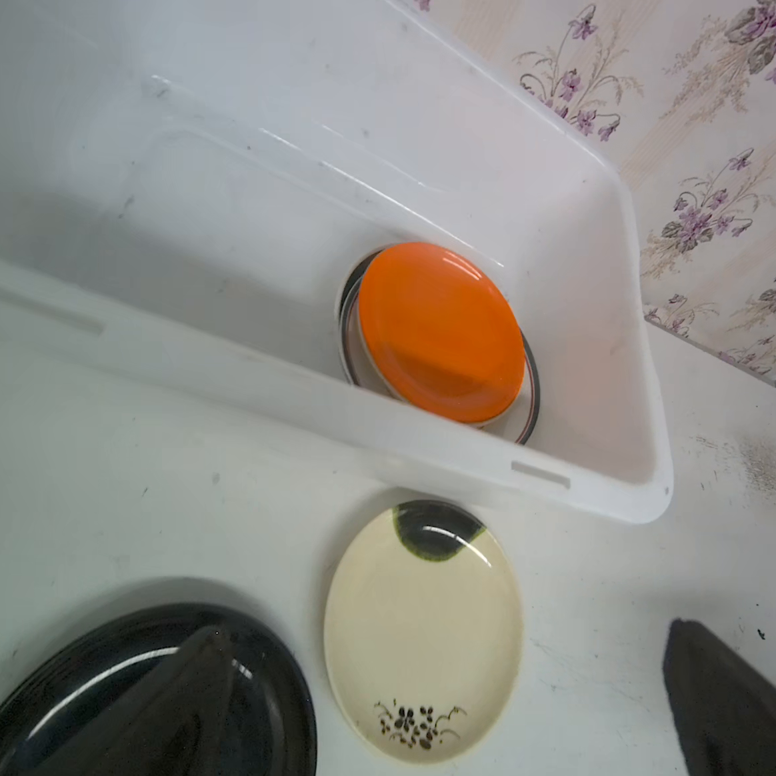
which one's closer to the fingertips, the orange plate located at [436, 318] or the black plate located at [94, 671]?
black plate
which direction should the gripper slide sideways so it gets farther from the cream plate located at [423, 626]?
right
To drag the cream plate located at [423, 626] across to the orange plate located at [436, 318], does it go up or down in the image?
up
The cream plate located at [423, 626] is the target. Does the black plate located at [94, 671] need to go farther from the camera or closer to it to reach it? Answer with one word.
farther
